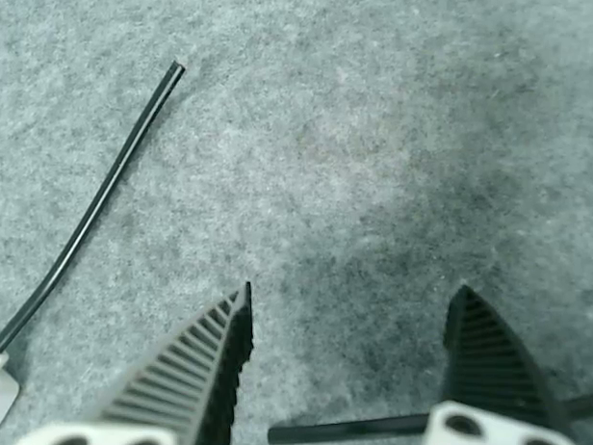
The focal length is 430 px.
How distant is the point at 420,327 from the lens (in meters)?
0.154

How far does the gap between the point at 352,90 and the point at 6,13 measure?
185 millimetres

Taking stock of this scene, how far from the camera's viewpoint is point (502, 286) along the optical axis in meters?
0.150

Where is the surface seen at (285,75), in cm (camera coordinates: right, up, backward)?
(-0.5, 6.0, -17.8)

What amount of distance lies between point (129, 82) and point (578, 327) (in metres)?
0.200

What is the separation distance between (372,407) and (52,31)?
0.220m

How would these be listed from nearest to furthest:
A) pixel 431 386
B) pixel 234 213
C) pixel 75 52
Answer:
pixel 431 386 → pixel 234 213 → pixel 75 52

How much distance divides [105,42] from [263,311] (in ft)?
0.471

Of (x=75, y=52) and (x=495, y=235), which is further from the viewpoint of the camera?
(x=75, y=52)

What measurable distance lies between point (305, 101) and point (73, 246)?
11.3 centimetres

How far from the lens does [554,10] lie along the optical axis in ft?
0.528

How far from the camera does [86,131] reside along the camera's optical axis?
195mm

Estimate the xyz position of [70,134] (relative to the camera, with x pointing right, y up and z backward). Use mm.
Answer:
(-102, 40, -196)

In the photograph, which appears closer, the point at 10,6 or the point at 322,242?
the point at 322,242

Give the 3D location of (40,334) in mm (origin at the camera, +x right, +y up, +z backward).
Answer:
(-108, -47, -183)

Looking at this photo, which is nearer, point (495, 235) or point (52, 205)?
point (495, 235)

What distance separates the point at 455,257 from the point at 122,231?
13.3 cm

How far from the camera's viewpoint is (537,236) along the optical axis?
15.0cm

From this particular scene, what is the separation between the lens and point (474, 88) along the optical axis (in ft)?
0.532

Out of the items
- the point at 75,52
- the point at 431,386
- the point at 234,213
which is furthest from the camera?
the point at 75,52

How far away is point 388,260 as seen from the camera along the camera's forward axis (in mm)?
159

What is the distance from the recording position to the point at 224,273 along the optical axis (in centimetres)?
17.1

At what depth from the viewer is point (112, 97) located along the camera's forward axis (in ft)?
0.640
